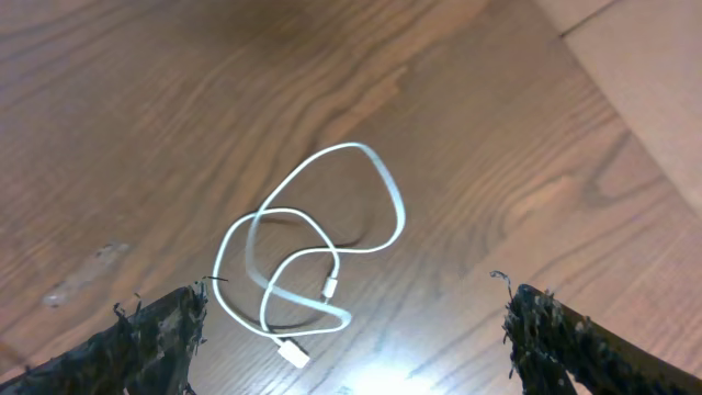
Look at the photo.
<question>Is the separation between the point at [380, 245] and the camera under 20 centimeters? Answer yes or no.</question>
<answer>no</answer>
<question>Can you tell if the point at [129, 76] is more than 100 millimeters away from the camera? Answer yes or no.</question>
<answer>yes</answer>
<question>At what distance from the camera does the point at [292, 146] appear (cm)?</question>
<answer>33.3 centimeters</answer>
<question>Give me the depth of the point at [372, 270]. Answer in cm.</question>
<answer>33.8 centimeters</answer>
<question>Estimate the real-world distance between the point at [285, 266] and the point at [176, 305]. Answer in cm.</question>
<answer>24.7 centimeters</answer>
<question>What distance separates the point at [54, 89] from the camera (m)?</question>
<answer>0.310 meters</answer>
